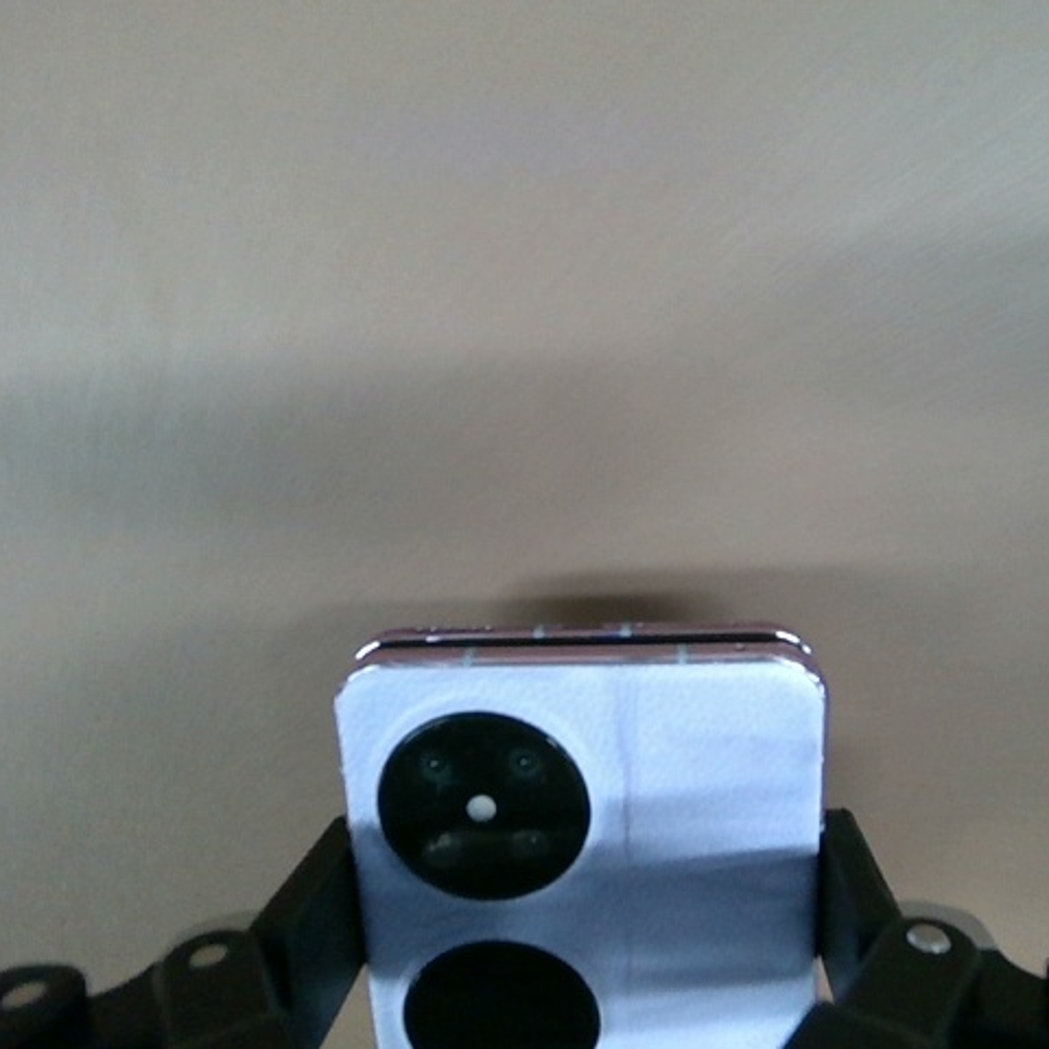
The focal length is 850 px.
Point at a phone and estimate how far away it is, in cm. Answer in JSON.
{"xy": [588, 807], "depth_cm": 12.7}
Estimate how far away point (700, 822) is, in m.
0.13
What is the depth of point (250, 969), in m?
0.10
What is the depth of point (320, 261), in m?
0.16
